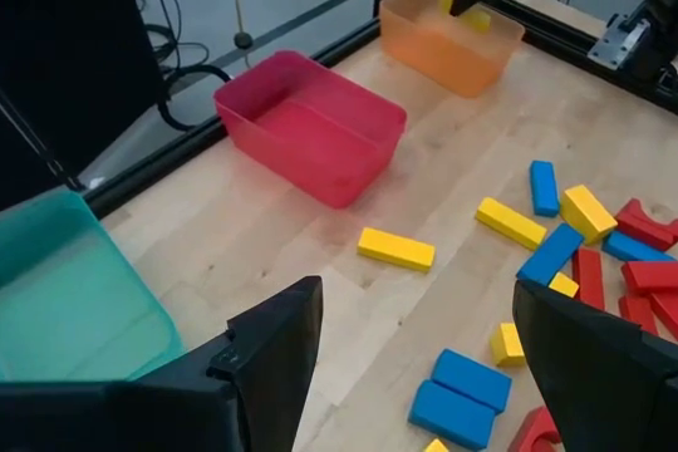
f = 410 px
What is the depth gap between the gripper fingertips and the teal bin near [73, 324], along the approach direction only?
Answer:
19.9 cm
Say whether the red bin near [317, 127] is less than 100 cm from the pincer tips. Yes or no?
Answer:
yes
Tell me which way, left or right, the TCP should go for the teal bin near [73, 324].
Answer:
left
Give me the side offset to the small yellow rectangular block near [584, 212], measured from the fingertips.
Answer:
right: 21.3 cm
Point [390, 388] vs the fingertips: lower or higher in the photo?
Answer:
lower
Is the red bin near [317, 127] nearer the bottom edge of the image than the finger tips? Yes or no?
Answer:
no
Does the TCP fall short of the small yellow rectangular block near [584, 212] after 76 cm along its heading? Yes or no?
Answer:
no
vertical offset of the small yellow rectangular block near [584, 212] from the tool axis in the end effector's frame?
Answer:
down: 7.9 cm
